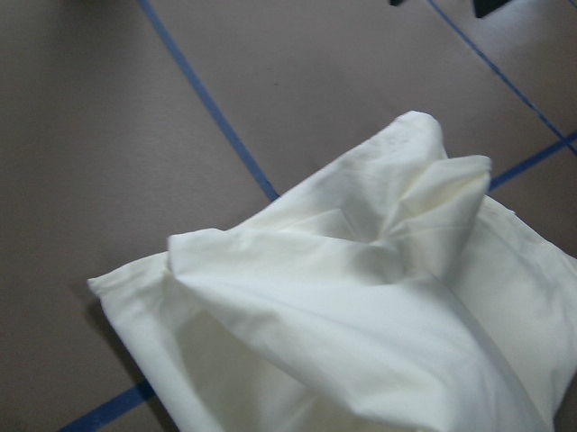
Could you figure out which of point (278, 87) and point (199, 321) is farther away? point (278, 87)
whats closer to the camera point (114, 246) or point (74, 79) point (114, 246)
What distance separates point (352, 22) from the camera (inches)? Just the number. 19.6
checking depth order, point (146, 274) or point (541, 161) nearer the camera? point (146, 274)
